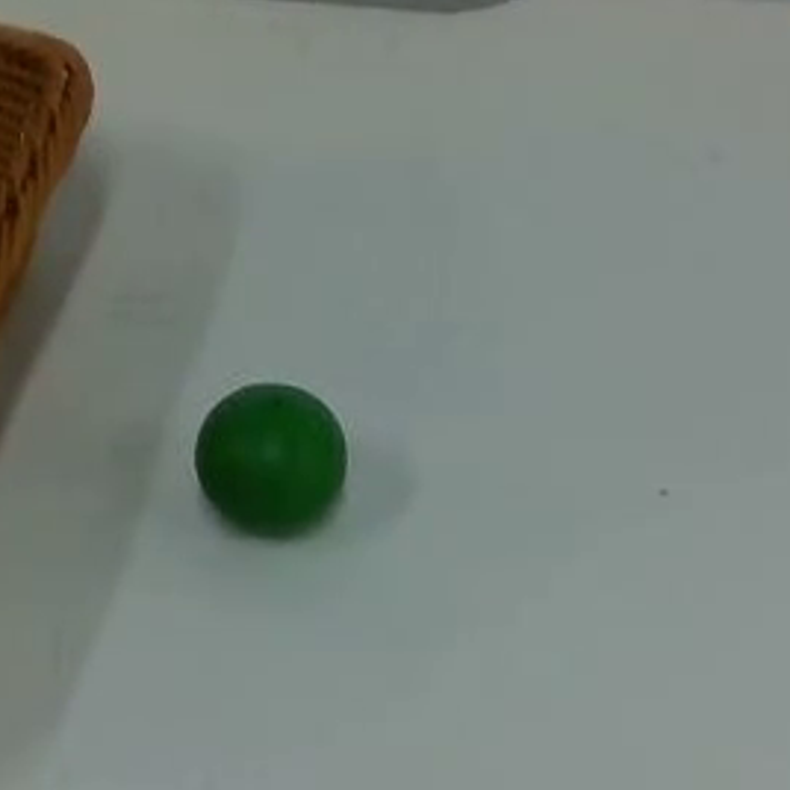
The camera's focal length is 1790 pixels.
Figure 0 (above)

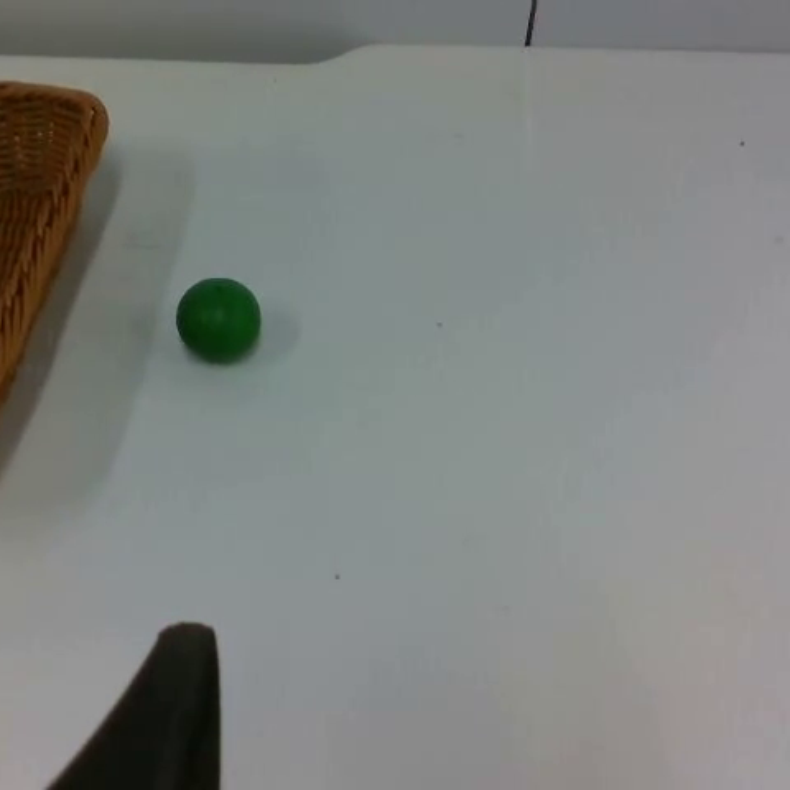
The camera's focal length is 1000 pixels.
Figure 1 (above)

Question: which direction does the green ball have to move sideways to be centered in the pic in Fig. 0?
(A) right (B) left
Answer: A

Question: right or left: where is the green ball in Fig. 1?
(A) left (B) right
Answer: A

